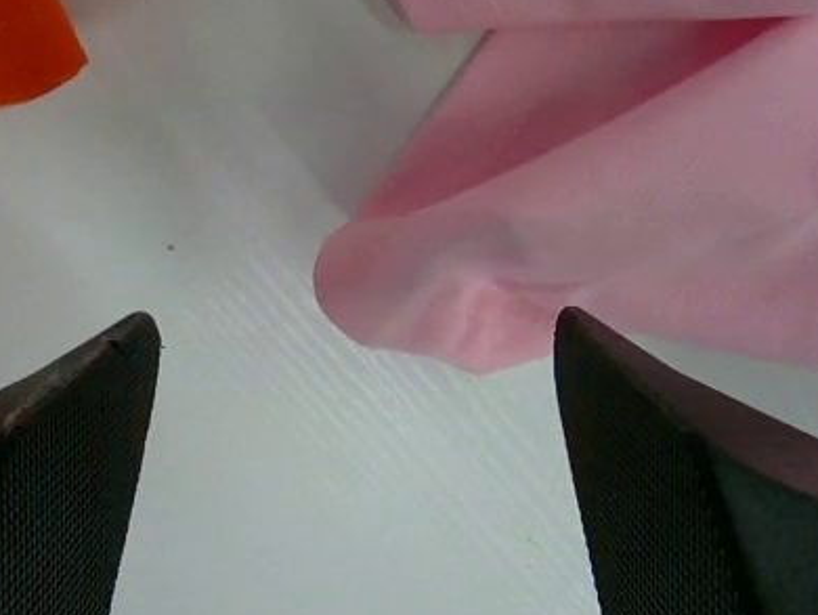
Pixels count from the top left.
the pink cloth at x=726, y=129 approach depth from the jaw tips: 30 mm
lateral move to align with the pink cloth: Right: 70 mm
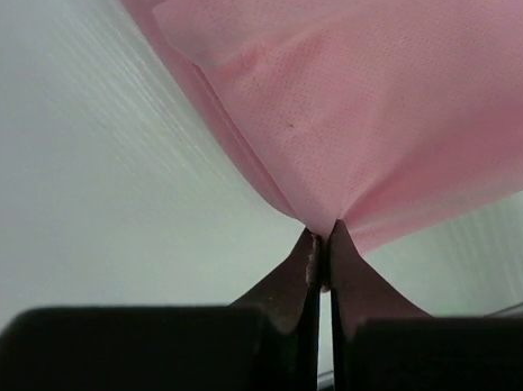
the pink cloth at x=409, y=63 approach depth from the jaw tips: 43 mm
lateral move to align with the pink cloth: Right: 30 mm
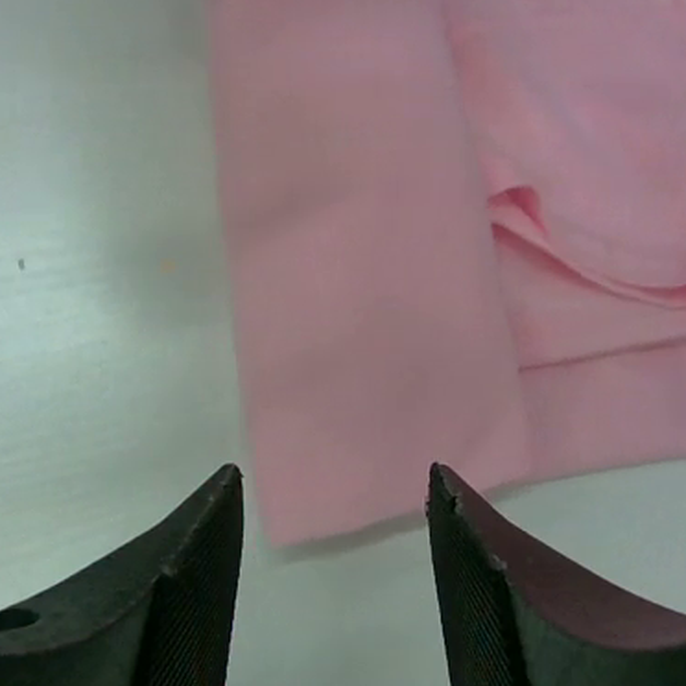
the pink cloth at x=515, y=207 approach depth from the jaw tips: 155 mm
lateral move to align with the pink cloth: Right: 71 mm
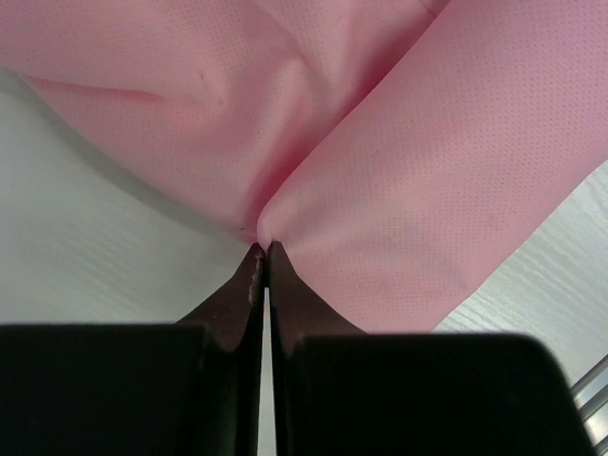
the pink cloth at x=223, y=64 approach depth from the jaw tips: 36 mm
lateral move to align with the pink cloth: Left: 13 mm
